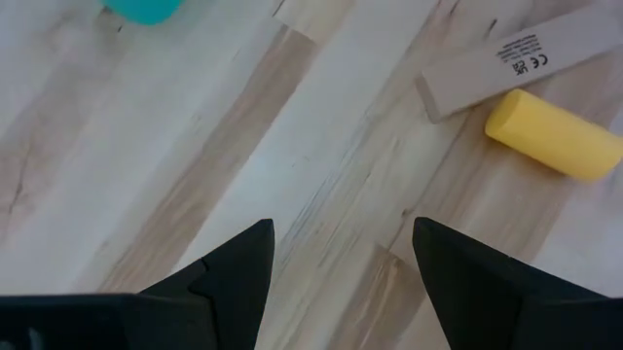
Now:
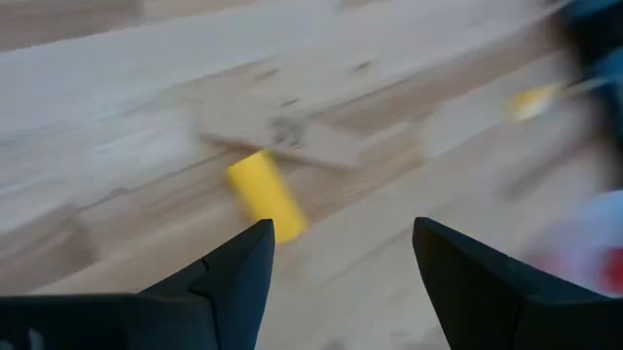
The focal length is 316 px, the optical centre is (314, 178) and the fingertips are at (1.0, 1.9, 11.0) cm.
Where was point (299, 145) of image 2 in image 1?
[542, 60]
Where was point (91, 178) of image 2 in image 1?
[379, 214]
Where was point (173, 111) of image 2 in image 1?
[398, 110]
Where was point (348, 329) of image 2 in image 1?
out of view
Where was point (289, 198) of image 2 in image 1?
[575, 117]
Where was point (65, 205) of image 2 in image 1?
[377, 248]
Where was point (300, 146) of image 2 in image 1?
[544, 61]
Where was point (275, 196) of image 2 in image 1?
[569, 124]
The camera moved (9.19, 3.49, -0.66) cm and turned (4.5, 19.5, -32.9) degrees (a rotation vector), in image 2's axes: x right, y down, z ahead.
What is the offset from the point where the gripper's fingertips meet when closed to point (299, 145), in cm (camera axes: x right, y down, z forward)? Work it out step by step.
In image 1: (542, 60)
Lens distortion: small
Corrected for the turn = (542, 60) rotated by (-4.5, -19.5, 32.9) degrees = (424, 193)
Shift in x = 424 - 299 = 125 px
Pixels from centre = 424 - 314 = 110 px
Depth = (focal length * move right - pixels from centre * move ahead) / shift = (316 * 9.19 - 110 * (-0.66)) / 125 = (2904.04 - (-72.6)) / 125 = 2976.64 / 125 = 23.8 cm
Right of the camera = (x - centre x) * depth / focal length = (299 - 314) * 23.8 / 316 = -1.1 cm
Down from the camera = (y - centre y) * depth / focal length = (145 - 178) * 23.8 / 316 = -2.5 cm
From the fingertips = (right, down, depth) - fingertips = (-1.1, -2.5, 23.8) - (1.0, 1.9, 11.0) = (-2.1, -4.4, 12.8) cm
Would the fingertips close on that exact spot? no
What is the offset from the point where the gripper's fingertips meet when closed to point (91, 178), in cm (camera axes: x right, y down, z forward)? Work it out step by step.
In image 1: (379, 214)
Lens distortion: small
Corrected for the turn = (379, 214) rotated by (-4.5, -19.5, 32.9) degrees = (239, 238)
Shift in x = 239 - 91 = 148 px
Pixels from centre = 239 - 314 = -75 px
Depth = (focal length * move right - pixels from centre * move ahead) / shift = (316 * 9.19 - (-75) * (-0.66)) / 148 = (2904.04 - 49.5) / 148 = 2854.54 / 148 = 19.3 cm
Right of the camera: about -13.8 cm
Down from the camera: about 0.0 cm
From the fingertips = (right, down, depth) - fingertips = (-13.8, 0.0, 19.3) - (1.0, 1.9, 11.0) = (-14.8, -1.9, 8.3) cm
Would the fingertips close on that exact spot? no
